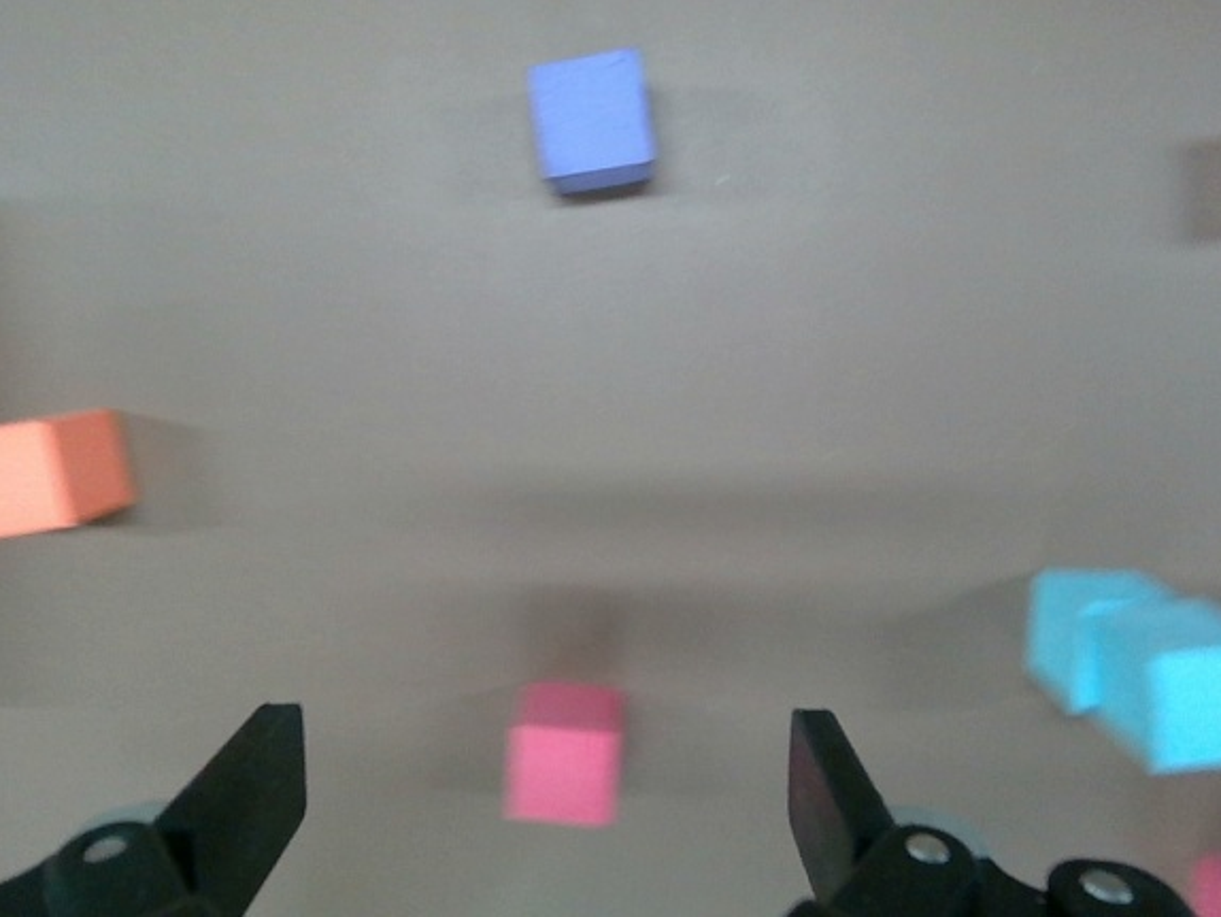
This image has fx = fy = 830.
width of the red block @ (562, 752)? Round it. About 7cm across.
